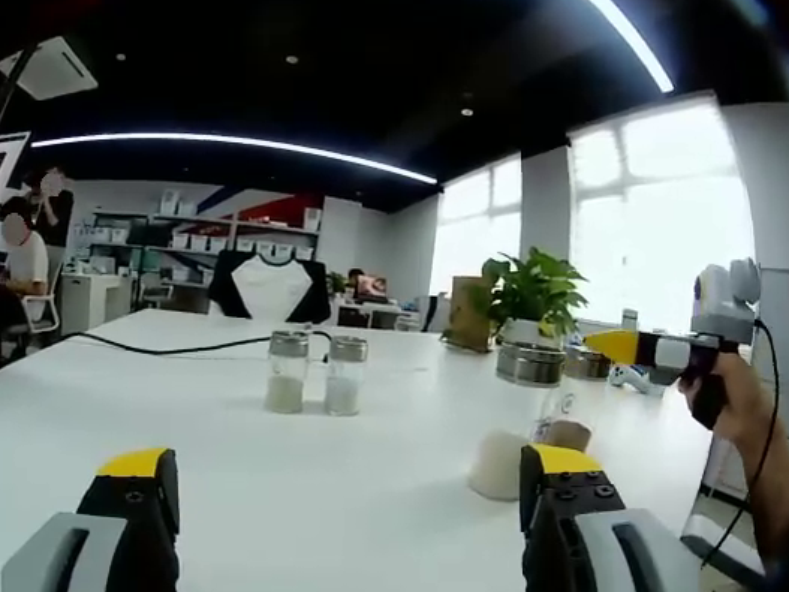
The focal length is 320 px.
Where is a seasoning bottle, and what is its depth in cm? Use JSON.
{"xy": [289, 345], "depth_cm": 33.9}
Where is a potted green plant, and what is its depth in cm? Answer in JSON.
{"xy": [536, 294], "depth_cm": 83.4}
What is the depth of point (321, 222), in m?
5.113
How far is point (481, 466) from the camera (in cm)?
21.3
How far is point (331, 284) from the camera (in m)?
3.358
